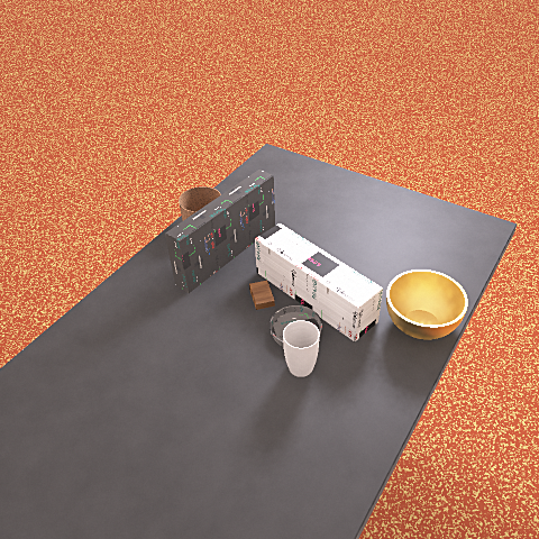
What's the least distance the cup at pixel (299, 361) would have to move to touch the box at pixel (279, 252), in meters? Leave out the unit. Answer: 0.073
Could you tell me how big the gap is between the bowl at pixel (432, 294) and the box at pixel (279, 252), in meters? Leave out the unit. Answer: 0.008
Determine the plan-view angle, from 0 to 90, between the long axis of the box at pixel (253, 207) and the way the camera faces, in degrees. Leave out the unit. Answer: 42
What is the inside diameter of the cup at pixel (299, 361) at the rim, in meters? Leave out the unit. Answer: 0.054
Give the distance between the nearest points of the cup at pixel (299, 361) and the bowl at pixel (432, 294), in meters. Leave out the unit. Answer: 0.135
